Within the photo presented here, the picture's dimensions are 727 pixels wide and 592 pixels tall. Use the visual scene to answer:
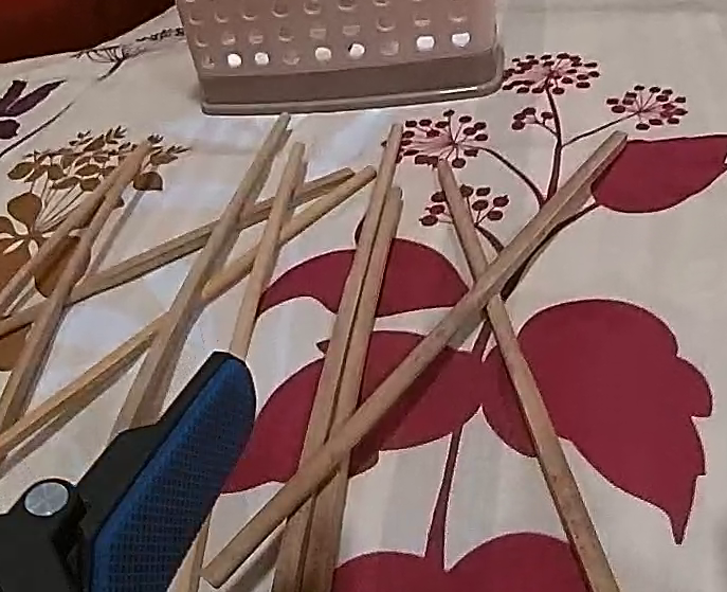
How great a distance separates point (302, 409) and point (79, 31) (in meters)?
0.857

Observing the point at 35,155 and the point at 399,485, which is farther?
the point at 35,155

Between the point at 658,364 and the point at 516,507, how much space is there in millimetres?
66

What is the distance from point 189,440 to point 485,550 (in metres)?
0.100

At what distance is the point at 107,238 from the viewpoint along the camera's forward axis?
12.32 inches

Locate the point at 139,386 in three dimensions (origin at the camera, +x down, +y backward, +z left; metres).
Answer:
(0.035, -0.232, 0.084)

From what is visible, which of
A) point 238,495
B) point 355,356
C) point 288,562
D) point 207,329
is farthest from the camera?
point 207,329

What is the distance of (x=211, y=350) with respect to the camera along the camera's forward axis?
9.59 inches

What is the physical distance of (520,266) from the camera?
0.767ft

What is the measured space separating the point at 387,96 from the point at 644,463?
0.247 metres

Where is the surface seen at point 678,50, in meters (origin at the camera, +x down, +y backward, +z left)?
(-0.147, -0.340, -0.188)

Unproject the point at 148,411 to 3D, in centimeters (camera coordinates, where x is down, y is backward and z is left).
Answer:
(4.3, -22.8, 7.9)

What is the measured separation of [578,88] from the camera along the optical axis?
0.327m

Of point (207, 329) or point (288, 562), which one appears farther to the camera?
point (207, 329)

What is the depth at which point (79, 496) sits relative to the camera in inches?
3.28

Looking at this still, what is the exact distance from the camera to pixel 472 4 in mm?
309

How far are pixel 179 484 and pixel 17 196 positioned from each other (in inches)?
13.41

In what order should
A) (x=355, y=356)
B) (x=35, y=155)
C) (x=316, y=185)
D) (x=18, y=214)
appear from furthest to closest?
(x=35, y=155)
(x=18, y=214)
(x=316, y=185)
(x=355, y=356)

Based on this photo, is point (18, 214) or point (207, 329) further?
point (18, 214)

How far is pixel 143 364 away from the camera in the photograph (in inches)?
9.44

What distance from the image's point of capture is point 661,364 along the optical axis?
7.58 inches

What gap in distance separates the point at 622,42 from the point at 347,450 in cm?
30.7

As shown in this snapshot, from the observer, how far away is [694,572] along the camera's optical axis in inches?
5.69
